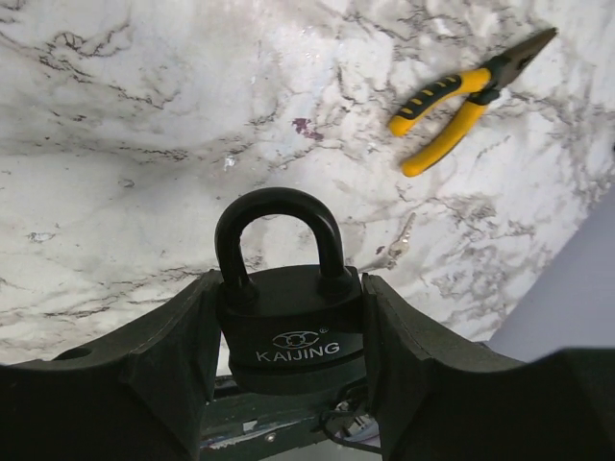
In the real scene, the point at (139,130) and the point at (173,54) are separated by 1.5 inches, point to point.
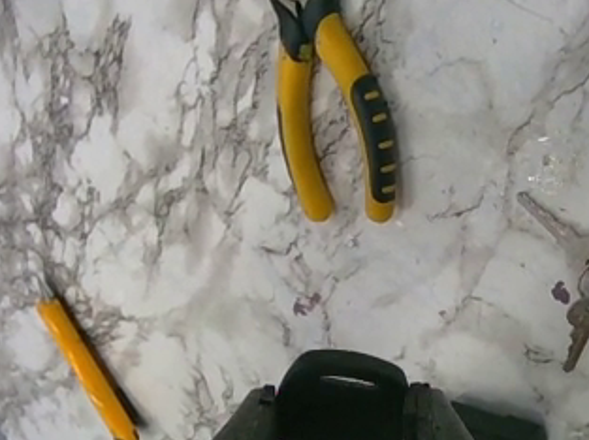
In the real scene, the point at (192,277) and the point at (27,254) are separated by 7.7 inches, point to point.
